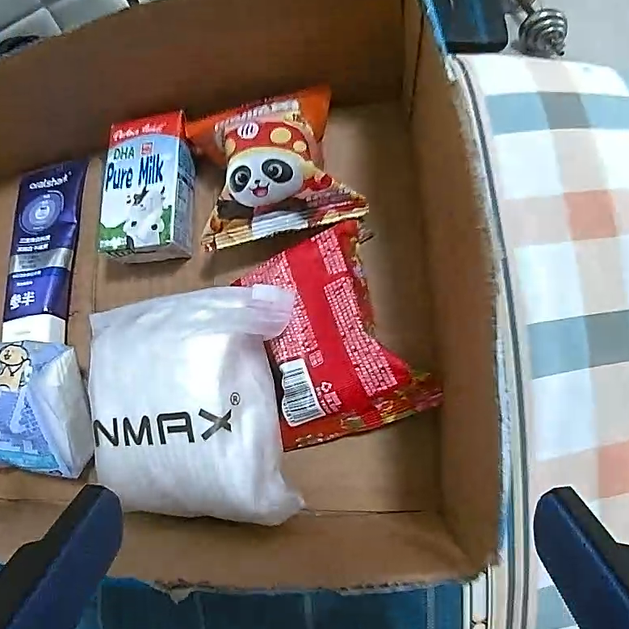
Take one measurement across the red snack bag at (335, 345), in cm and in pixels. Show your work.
True size ~ 9.0 cm
Opposite edges: (299, 243), (367, 431)
Size in pixels = sqrt((367 - 299)**2 + (431 - 243)**2) = 200 px
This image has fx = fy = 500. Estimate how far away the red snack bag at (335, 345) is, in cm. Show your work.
Depth = focal length * true size / size in pixels = 500 * 9.0 / 200 = 22.5 cm
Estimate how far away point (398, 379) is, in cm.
21.0
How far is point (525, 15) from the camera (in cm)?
98.1
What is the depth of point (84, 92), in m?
0.206
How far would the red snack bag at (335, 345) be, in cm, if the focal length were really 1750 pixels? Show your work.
Depth = focal length * true size / size in pixels = 1750 * 9.0 / 200 = 78.8 cm
